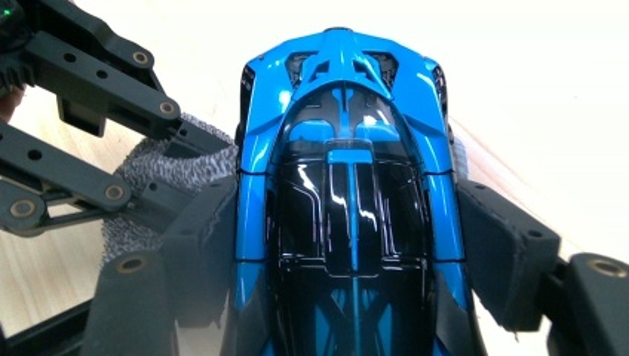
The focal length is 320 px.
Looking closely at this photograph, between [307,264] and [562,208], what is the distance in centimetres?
19.6

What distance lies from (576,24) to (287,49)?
0.29 meters

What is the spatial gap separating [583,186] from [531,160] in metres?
0.03

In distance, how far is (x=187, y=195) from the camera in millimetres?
116

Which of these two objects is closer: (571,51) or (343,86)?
(343,86)

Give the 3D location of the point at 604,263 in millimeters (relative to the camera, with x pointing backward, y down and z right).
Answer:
(-60, 16, 55)

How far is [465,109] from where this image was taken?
0.768 feet

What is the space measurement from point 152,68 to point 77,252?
148mm

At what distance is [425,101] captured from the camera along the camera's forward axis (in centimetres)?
9.0

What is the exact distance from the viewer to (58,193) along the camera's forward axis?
98mm

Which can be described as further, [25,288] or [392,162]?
[25,288]

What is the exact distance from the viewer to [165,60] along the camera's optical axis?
10.90 inches

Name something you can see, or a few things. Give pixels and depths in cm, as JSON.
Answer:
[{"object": "blue toy car", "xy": [349, 184], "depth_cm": 8.0}]

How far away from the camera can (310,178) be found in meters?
0.08

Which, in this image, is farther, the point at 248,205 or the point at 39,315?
the point at 39,315

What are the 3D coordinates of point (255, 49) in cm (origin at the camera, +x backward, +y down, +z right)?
(-27.4, -10.9, -4.9)

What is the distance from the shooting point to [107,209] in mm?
103

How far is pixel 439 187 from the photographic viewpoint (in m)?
0.08
